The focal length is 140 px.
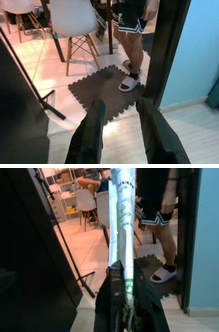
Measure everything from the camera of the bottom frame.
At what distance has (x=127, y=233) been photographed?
0.287 ft

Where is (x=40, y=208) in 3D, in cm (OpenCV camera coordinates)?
(-40.2, -22.8, 79.9)

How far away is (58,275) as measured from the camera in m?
0.895

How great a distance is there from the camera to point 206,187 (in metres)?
0.513

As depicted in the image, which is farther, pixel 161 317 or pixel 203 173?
pixel 203 173

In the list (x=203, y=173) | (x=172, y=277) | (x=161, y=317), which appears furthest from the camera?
(x=172, y=277)

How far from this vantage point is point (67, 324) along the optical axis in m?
0.919

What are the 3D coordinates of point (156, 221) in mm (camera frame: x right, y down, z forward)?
(276, -156, 827)

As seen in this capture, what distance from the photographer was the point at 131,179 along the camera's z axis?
4.14 inches

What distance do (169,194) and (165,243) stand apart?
0.362m

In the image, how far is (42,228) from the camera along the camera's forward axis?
80.5 centimetres

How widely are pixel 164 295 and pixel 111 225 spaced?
1035mm

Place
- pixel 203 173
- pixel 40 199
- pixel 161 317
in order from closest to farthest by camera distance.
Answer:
1. pixel 161 317
2. pixel 203 173
3. pixel 40 199

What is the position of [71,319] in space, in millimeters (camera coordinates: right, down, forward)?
(-265, 496, 964)

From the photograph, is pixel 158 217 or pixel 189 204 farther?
pixel 158 217

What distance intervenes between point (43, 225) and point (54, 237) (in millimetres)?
105

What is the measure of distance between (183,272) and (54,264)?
757mm

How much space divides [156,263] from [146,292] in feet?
4.296

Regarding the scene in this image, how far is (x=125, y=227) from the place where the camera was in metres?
0.091

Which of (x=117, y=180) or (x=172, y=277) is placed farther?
(x=172, y=277)

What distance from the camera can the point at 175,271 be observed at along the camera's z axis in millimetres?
1116

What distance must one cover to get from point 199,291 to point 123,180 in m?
0.860

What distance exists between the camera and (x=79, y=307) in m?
1.078
